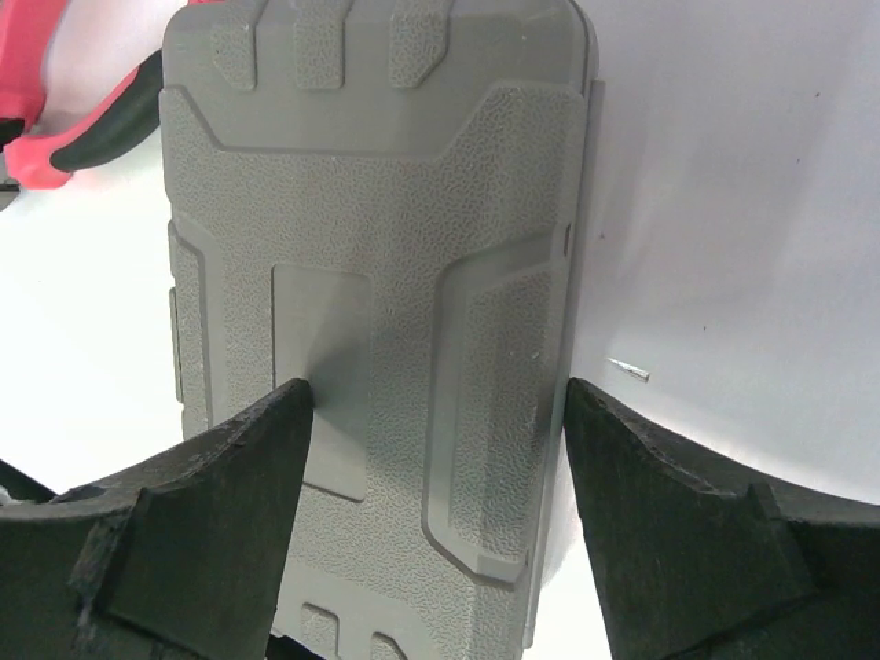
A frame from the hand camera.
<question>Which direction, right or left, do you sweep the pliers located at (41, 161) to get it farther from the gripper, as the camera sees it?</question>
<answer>left</answer>
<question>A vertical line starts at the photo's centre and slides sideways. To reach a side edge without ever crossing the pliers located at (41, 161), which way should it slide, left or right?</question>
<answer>right</answer>
